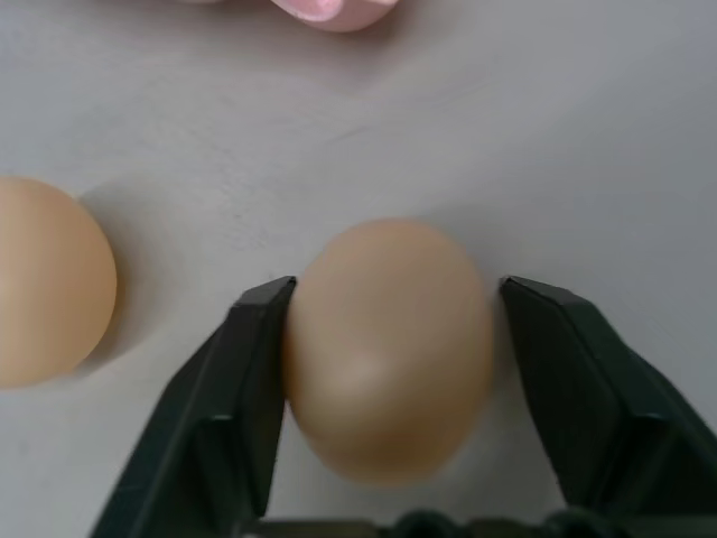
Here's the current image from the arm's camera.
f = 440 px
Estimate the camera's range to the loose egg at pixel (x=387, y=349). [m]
0.07 m
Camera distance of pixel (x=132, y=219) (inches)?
5 in
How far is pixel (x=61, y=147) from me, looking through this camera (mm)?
129 mm
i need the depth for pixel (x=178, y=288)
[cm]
11 cm
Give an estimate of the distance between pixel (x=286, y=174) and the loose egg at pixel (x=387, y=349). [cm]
6 cm
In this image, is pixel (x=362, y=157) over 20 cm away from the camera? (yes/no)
No
